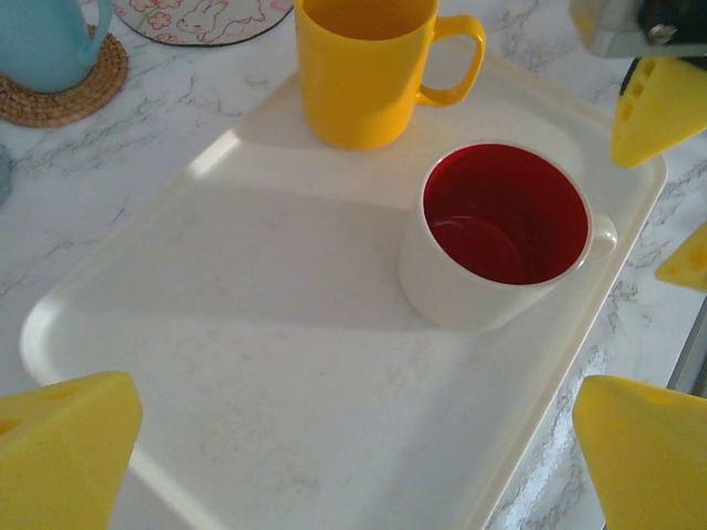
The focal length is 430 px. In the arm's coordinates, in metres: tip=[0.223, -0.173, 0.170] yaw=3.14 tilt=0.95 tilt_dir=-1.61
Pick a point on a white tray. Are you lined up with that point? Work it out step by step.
White tray: pixel (307, 405)
Going straight down, the gripper lands at: (340, 435)
Error right in the image ~ -0.019 m
Error up in the image ~ 0.016 m
Image right, in the arm's axes = (cos(yaw), sin(yaw)) = (cos(3.14), sin(3.14)) = (-1.000, 0.002)
Image up, in the arm's axes = (-sin(yaw), cos(yaw)) = (-0.002, -1.000)
Move = error right * image right + error up * image up = -0.019 * (-1.000, 0.002) + 0.016 * (-0.002, -1.000) = (0.019, -0.016) m
Target = tip + move = (0.223, -0.173) + (0.019, -0.016) = (0.242, -0.189) m
Distance to move = sqrt(0.019**2 + (-0.016)**2) = 0.025 m
Lined up (within 0.02 m)? 0.025 >= 0.02, so no
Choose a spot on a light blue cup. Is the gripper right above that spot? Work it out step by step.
Light blue cup: pixel (48, 49)
Going straight down, the gripper lands at: (340, 435)
Error right in the image ~ -0.202 m
Error up in the image ~ 0.235 m
Image right, in the arm's axes = (cos(yaw), sin(yaw)) = (cos(3.14), sin(3.14)) = (-1.000, 0.002)
Image up, in the arm's axes = (-sin(yaw), cos(yaw)) = (-0.002, -1.000)
Move = error right * image right + error up * image up = -0.202 * (-1.000, 0.002) + 0.235 * (-0.002, -1.000) = (0.202, -0.235) m
Target = tip + move = (0.223, -0.173) + (0.202, -0.235) = (0.425, -0.408) m
Distance to move = sqrt(0.202**2 + (-0.235)**2) = 0.310 m
Lined up (within 0.02 m)? 0.310 >= 0.02, so no
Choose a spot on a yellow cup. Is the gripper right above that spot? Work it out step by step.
Yellow cup: pixel (361, 49)
Going straight down, the gripper lands at: (340, 435)
Error right in the image ~ 0.005 m
Error up in the image ~ 0.183 m
Image right, in the arm's axes = (cos(yaw), sin(yaw)) = (cos(3.14), sin(3.14)) = (-1.000, 0.002)
Image up, in the arm's axes = (-sin(yaw), cos(yaw)) = (-0.002, -1.000)
Move = error right * image right + error up * image up = 0.005 * (-1.000, 0.002) + 0.183 * (-0.002, -1.000) = (-0.005, -0.183) m
Target = tip + move = (0.223, -0.173) + (-0.005, -0.183) = (0.218, -0.356) m
Distance to move = sqrt((-0.005)**2 + (-0.183)**2) = 0.183 m
Lined up (within 0.02 m)? 0.183 >= 0.02, so no
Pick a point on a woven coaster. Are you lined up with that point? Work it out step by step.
Woven coaster: pixel (25, 107)
Going straight down, the gripper lands at: (340, 435)
Error right in the image ~ -0.236 m
Error up in the image ~ 0.220 m
Image right, in the arm's axes = (cos(yaw), sin(yaw)) = (cos(3.14), sin(3.14)) = (-1.000, 0.002)
Image up, in the arm's axes = (-sin(yaw), cos(yaw)) = (-0.002, -1.000)
Move = error right * image right + error up * image up = -0.236 * (-1.000, 0.002) + 0.220 * (-0.002, -1.000) = (0.236, -0.220) m
Target = tip + move = (0.223, -0.173) + (0.236, -0.220) = (0.459, -0.393) m
Distance to move = sqrt(0.236**2 + (-0.220)**2) = 0.323 m
Lined up (within 0.02 m)? 0.323 >= 0.02, so no
